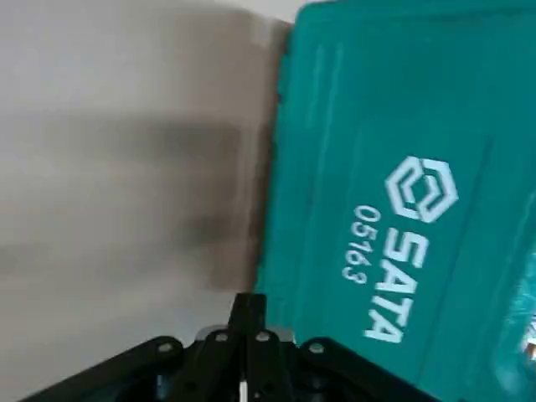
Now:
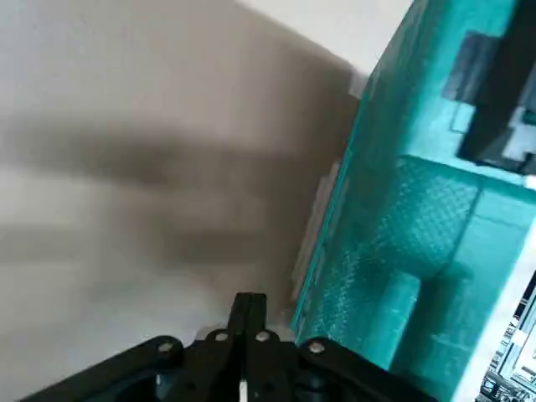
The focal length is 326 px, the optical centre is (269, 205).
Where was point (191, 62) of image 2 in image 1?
[22, 31]
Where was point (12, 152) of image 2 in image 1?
out of view
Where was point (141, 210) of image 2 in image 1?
[16, 207]
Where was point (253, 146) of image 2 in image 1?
[138, 117]
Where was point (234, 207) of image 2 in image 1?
[135, 186]
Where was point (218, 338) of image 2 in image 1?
on the gripper
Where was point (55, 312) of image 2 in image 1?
out of view
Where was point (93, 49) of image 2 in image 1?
out of view
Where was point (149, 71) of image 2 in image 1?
out of view
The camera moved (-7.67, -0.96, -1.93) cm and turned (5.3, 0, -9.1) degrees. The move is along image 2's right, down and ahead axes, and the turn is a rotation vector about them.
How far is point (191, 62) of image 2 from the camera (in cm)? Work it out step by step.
Match in image 1: (22, 31)
Lens distortion: small
Corrected for the turn = (22, 31) rotated by (-5.3, 0, 9.1) degrees = (61, 34)
Shift in x = 61 - 191 = -130 px
Pixels from centre = 61 - 269 = -208 px
Depth = (focal length · move right - pixels from centre · move ahead) / shift = (326 · (-7.67) - (-208) · (-1.93)) / (-130) = (-2500.42 - 401.44) / (-130) = -2901.86 / (-130) = 22.3 cm
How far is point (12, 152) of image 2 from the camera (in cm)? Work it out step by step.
Match in image 1: out of view, so can't triangulate
Depth ≈ 18.1 cm
